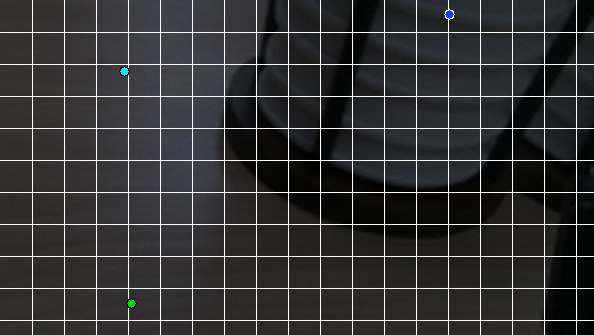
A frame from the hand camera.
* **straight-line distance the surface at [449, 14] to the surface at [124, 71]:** 13 cm.
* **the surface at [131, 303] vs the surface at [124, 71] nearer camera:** The surface at [131, 303].
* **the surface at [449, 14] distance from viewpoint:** 20 cm.
